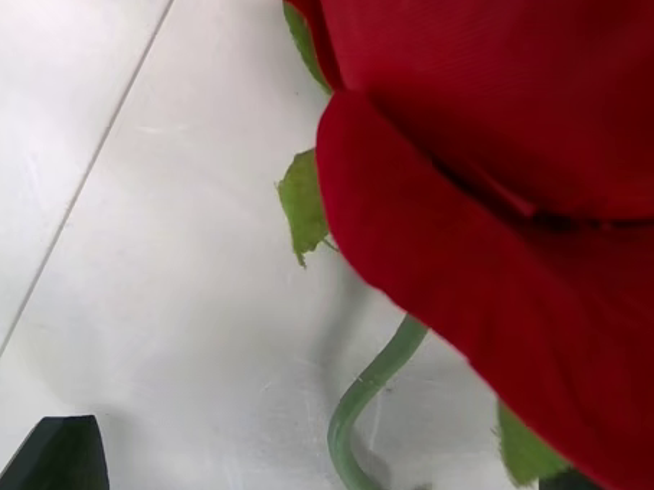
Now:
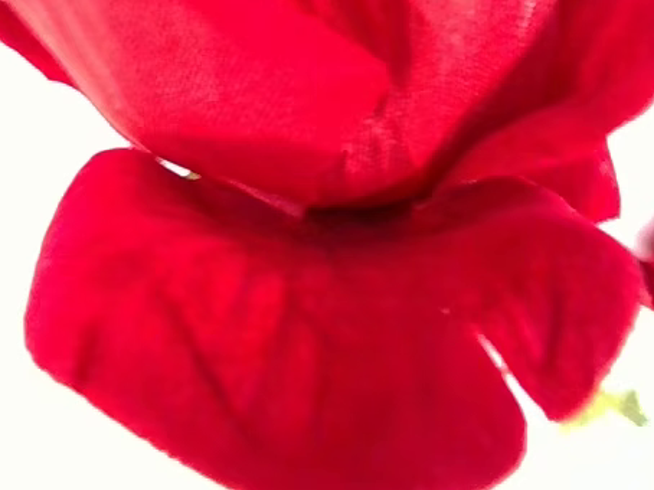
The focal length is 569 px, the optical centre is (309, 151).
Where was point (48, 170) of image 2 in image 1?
out of view
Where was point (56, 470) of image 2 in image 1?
out of view
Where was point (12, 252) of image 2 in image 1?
out of view
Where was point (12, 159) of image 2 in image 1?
out of view
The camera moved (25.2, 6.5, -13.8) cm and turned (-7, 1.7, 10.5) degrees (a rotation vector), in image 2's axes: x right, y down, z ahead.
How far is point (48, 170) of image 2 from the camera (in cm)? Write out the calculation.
In image 1: out of view, so can't triangulate
Estimated depth ≈ 26.9 cm
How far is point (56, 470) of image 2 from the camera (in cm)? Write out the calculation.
In image 1: out of view, so can't triangulate
Estimated depth ≈ 32.5 cm
